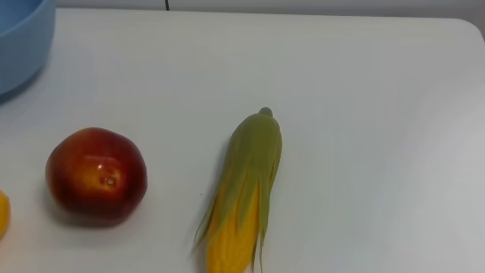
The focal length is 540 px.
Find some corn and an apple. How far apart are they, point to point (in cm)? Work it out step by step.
Corn: at (242, 199), depth ≈ 44.2 cm
Apple: at (96, 177), depth ≈ 41.7 cm
Gap across the image ≈ 11.1 cm
Depth gap = 44.2 - 41.7 = 2.5 cm
Total distance = √(gap across the image² + depth gap²) = √(11.1² + 2.5²) = 11.4 cm
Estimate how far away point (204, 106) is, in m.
0.573
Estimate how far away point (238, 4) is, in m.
0.682
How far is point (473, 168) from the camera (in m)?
0.537
